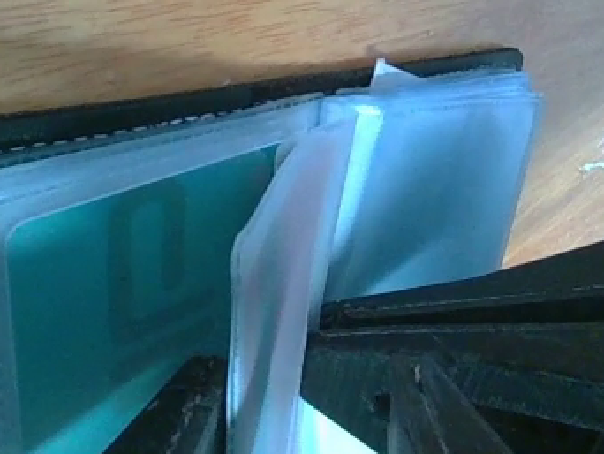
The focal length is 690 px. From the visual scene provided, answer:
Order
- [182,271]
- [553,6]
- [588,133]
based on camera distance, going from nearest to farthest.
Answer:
[182,271] < [553,6] < [588,133]

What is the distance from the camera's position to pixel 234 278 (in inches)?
4.26

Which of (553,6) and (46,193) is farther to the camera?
(553,6)

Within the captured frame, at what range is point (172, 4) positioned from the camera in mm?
97

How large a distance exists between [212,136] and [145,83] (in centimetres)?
1.2

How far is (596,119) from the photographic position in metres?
0.252

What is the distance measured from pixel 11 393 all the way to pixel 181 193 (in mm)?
34

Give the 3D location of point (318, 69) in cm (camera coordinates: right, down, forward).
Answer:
(0.3, -2.9, 12.6)

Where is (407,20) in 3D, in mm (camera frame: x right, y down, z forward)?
(22, -43, 141)

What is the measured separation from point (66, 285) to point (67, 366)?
0.012m

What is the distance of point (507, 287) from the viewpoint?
0.453 feet

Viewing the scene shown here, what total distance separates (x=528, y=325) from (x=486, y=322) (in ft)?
0.039

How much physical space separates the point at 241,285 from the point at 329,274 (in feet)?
0.112

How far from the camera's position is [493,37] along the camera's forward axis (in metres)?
0.171

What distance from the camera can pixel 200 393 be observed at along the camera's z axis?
84 millimetres

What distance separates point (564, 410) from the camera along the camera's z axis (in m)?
0.118

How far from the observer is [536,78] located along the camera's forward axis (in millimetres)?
199

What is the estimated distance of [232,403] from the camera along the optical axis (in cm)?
10.5

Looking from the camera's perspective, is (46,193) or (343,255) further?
(343,255)

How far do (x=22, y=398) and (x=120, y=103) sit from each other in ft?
0.134

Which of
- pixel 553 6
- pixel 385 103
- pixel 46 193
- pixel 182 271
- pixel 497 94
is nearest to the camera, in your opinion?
pixel 46 193

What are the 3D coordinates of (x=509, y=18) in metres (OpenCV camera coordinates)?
(0.054, -0.054, 0.174)

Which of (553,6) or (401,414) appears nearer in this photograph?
(401,414)
